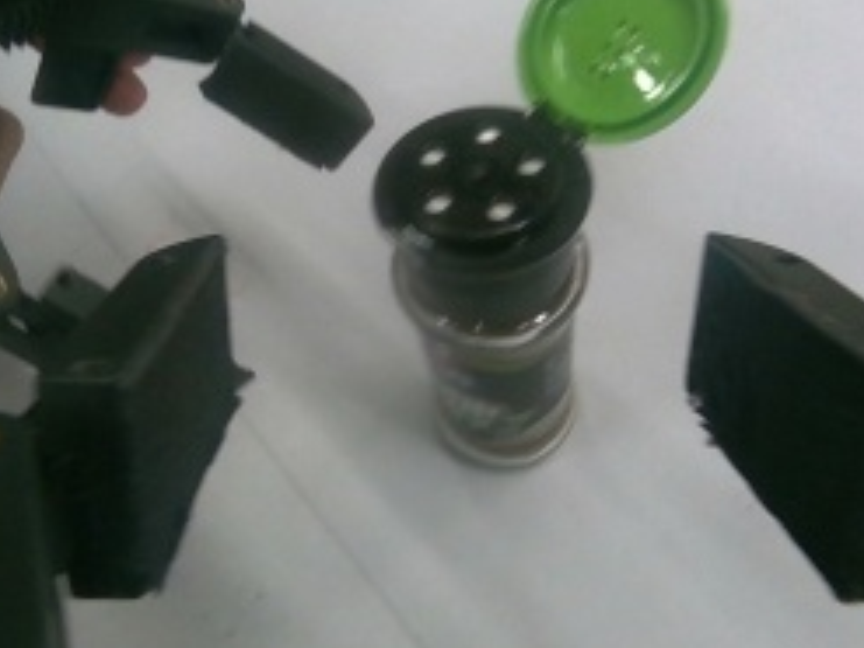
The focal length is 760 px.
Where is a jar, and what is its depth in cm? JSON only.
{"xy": [494, 334], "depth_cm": 15.3}
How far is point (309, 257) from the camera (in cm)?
26.9
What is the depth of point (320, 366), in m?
0.24
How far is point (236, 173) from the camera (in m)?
0.30
